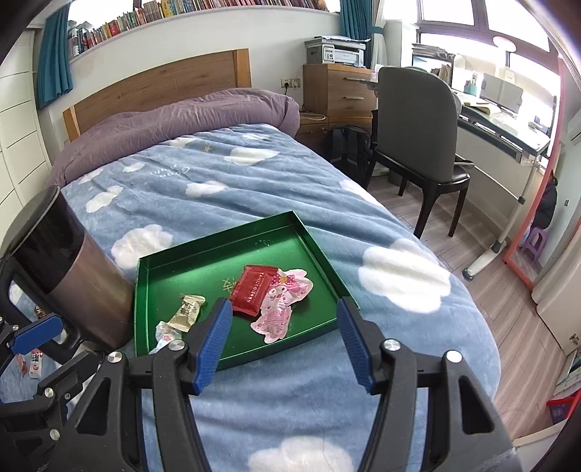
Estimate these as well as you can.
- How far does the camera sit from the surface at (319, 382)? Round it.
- Looks like 0.22 m.
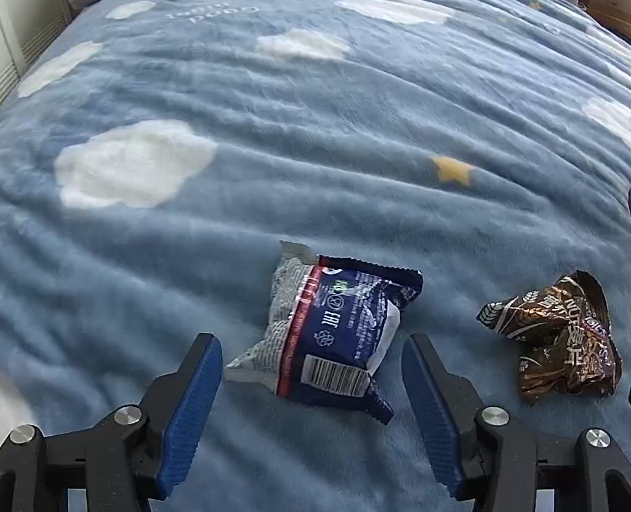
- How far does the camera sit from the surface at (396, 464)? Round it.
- Looks like 0.16 m.
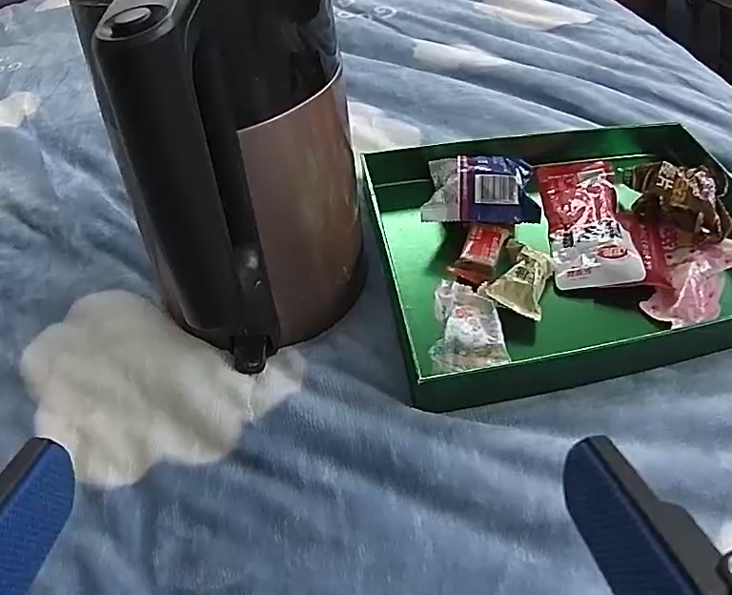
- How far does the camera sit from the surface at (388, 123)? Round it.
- Looks like 0.52 m.
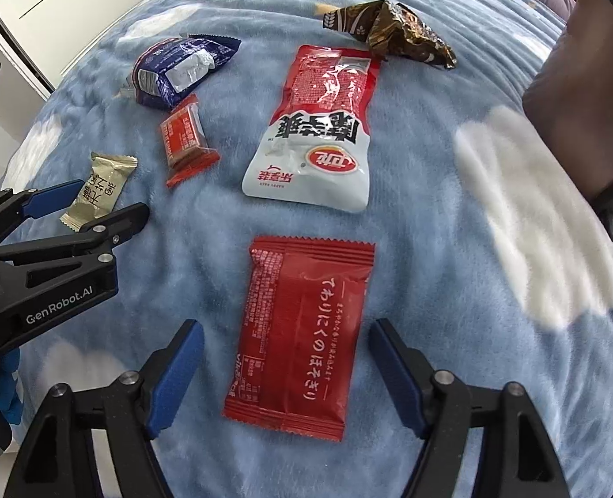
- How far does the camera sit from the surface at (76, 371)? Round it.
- Looks like 0.11 m.
